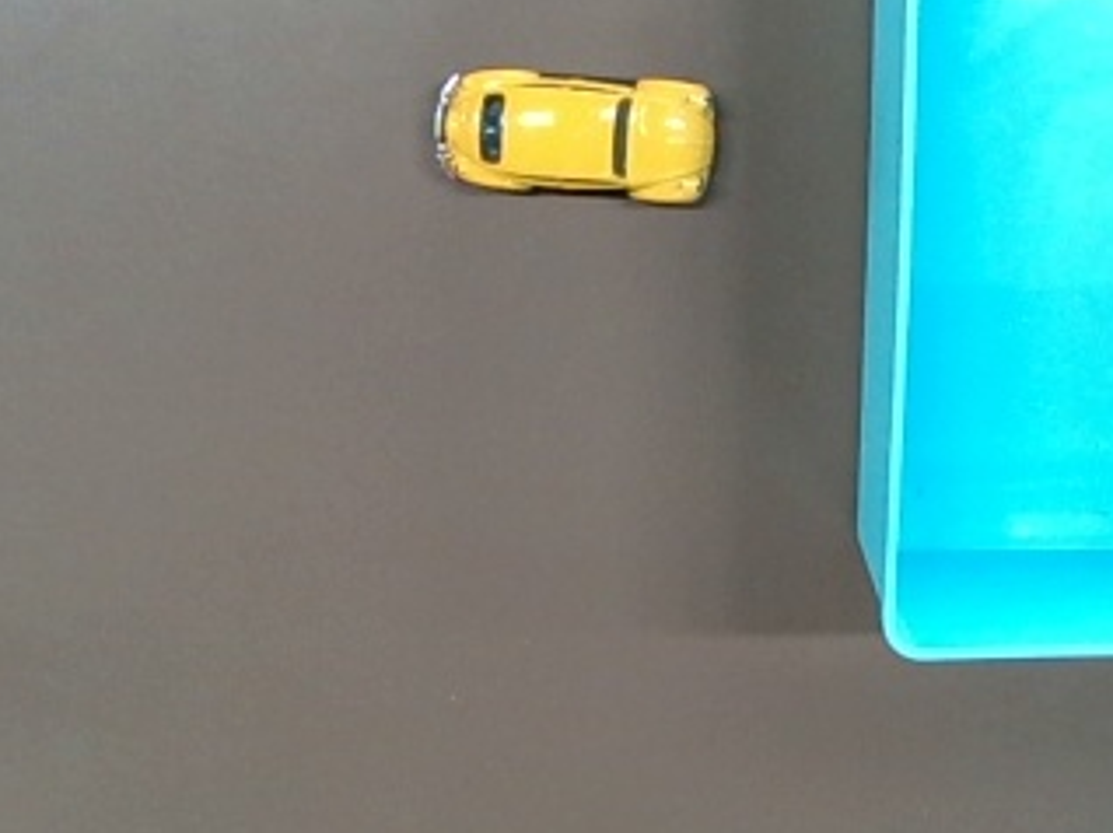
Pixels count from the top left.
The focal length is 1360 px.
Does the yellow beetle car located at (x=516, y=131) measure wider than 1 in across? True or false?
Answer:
True.
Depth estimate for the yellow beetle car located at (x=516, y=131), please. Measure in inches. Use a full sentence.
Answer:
From the viewpoint of this photo, the yellow beetle car located at (x=516, y=131) is 21.7 in away.
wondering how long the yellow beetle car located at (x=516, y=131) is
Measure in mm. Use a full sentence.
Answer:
Judging from the image, the yellow beetle car located at (x=516, y=131) is about 115 mm long.
